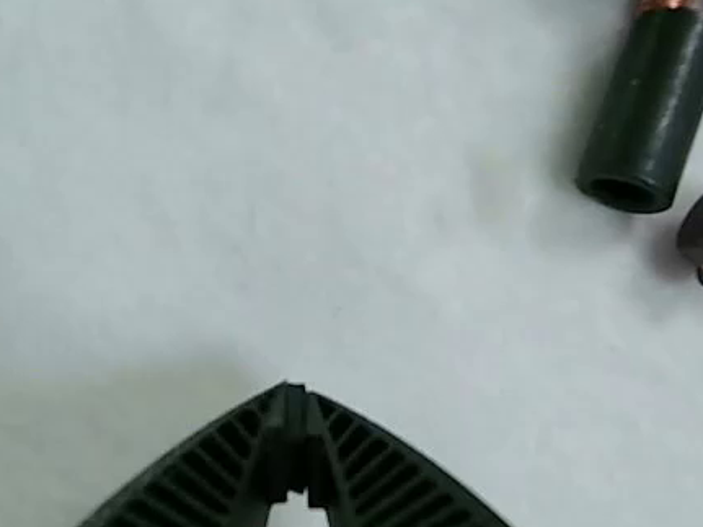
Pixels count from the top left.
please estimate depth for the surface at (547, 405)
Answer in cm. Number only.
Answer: 14.1
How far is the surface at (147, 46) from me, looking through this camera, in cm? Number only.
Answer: 15.4
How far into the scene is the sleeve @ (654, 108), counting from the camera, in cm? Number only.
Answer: 13.6
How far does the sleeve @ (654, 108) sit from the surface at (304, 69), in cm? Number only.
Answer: 6.8
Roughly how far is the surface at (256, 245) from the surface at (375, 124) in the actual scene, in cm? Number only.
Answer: 3.5
